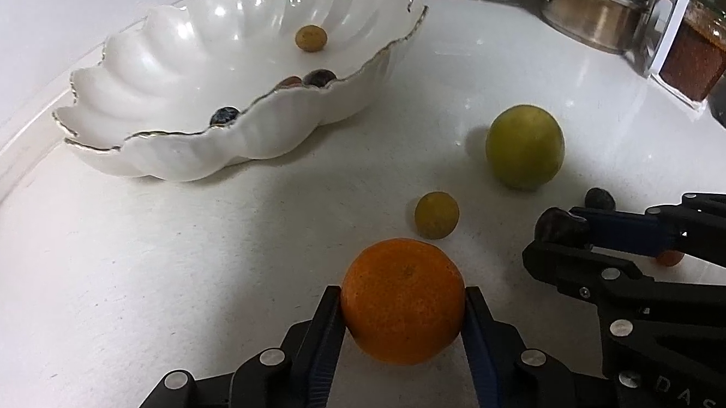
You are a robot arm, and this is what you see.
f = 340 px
Suppose the small dark round fruit at pixel (598, 199) and the small orange fruit at pixel (401, 297) swapped spots. In the image, which side of the small dark round fruit at pixel (598, 199) would the small orange fruit at pixel (401, 297) then be on: left or right? Format: JSON
=> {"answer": "right"}
After swapping the positions of the small orange fruit at pixel (401, 297) and the small dark round fruit at pixel (598, 199) in an editor, which side of the small orange fruit at pixel (401, 297) is the small dark round fruit at pixel (598, 199) on, right or left? Format: JSON
=> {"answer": "left"}
Is less or more of the white scalloped bowl at pixel (143, 108) found on the photo's left half than on its right half? Format: JSON
=> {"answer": "more"}
